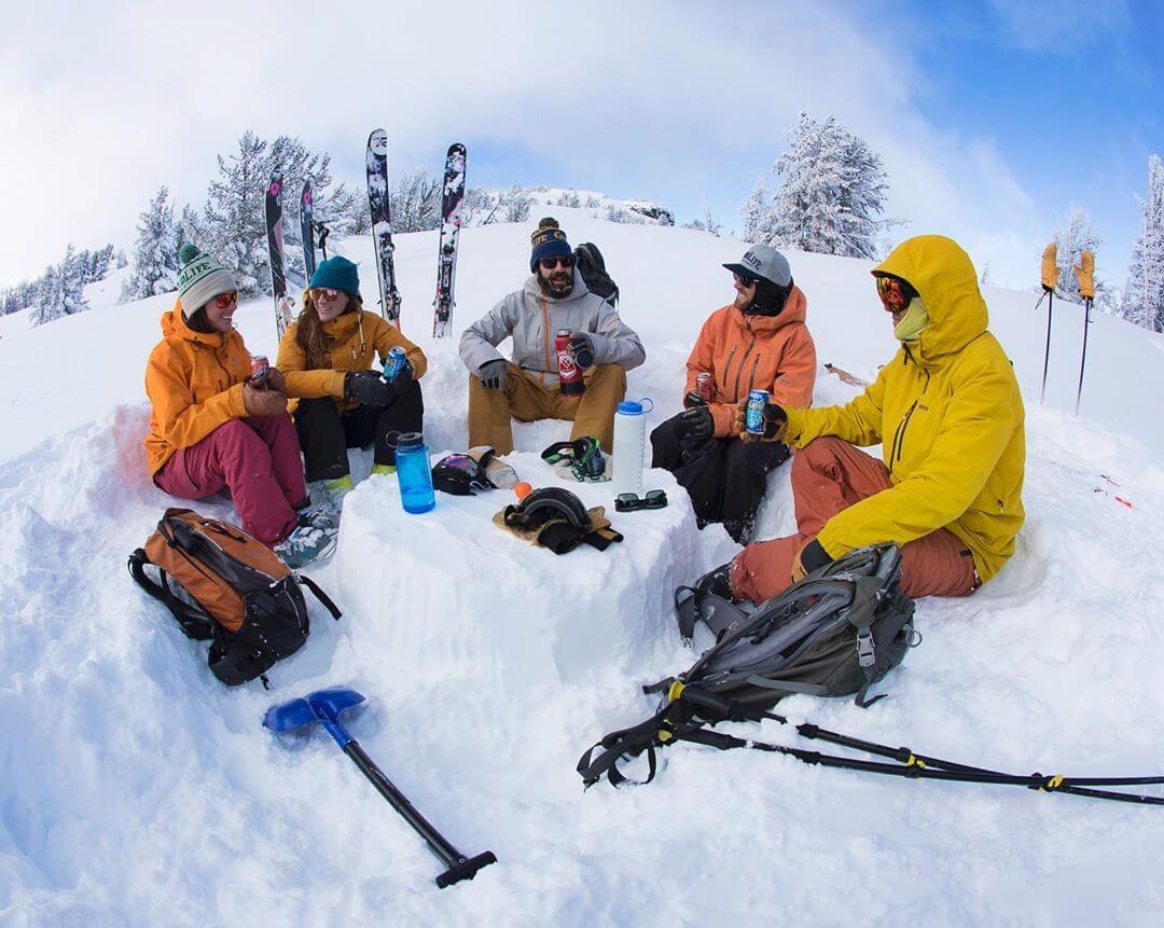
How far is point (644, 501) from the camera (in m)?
3.119
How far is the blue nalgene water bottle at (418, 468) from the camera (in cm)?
298.2
